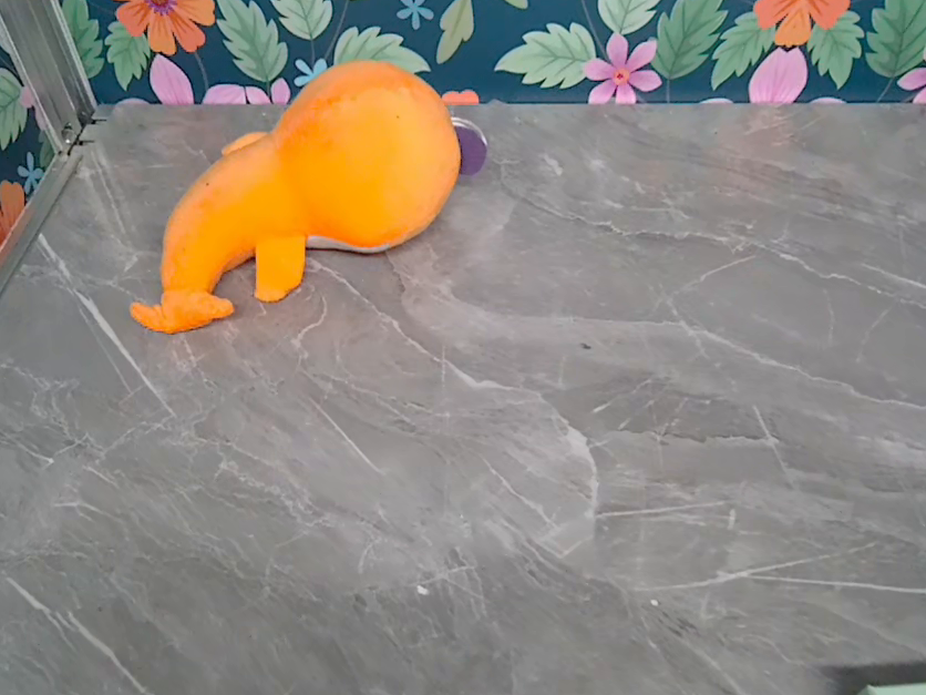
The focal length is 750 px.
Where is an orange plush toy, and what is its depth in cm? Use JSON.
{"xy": [367, 153], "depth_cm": 43.6}
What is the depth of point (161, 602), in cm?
35.7
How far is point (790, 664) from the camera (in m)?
0.32
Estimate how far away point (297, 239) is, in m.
0.47
